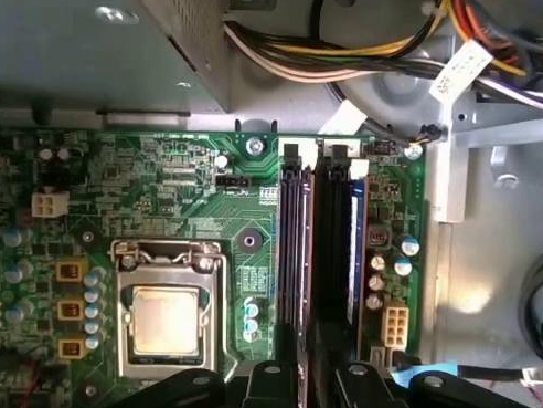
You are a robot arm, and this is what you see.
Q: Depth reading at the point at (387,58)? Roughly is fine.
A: In this image, the depth of the point at (387,58) is roughly 8 inches.
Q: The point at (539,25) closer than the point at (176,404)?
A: No
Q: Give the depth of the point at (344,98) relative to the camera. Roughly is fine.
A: The point at (344,98) sits 8 inches from the camera.
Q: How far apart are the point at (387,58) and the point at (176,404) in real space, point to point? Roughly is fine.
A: A straight line from the point at (387,58) to the point at (176,404) would be 7 inches long.
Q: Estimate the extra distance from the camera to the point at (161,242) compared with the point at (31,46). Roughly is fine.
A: Compared with the point at (31,46), the point at (161,242) is farther from the lens by 4 inches.
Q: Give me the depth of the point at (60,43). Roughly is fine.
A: Looking through the camera, the point at (60,43) is about 3 inches away.
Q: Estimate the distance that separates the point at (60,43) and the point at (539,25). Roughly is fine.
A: The distance separating the point at (60,43) and the point at (539,25) is roughly 7 inches.
